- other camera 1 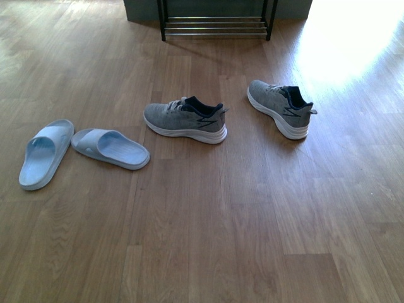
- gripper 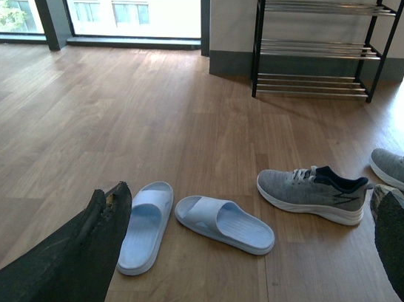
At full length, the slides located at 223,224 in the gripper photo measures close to 24.1 centimeters.
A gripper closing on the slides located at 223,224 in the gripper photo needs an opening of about 9.2 centimeters.
